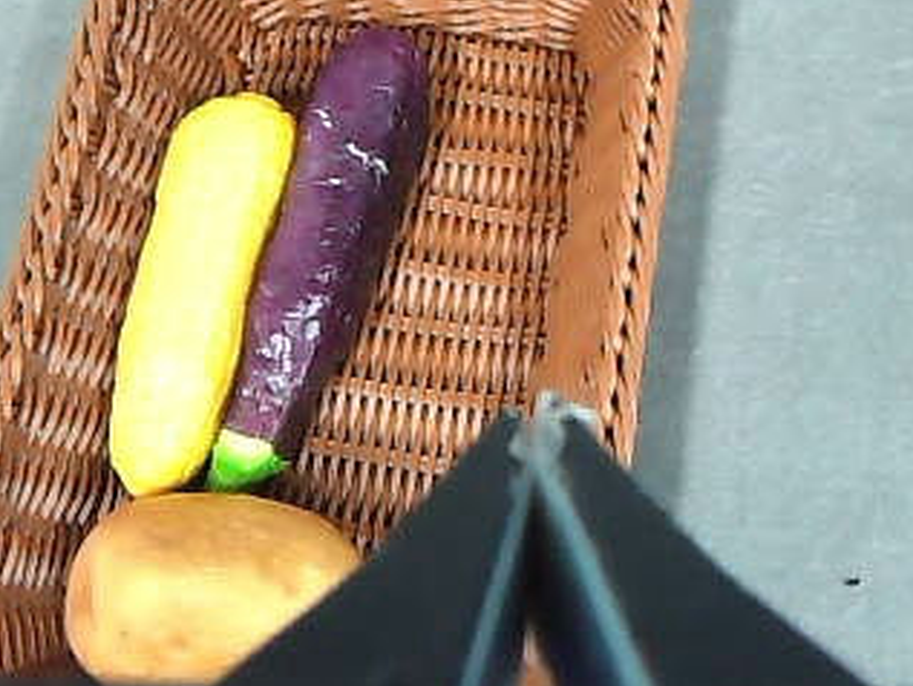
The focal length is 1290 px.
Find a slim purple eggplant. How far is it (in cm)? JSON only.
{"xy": [321, 240], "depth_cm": 41.2}
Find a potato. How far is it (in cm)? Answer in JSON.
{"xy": [188, 583], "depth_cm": 35.9}
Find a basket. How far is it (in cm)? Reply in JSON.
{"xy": [600, 119], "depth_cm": 44.2}
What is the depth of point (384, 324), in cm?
44.3
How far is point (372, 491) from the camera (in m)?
0.42
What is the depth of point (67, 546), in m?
0.41
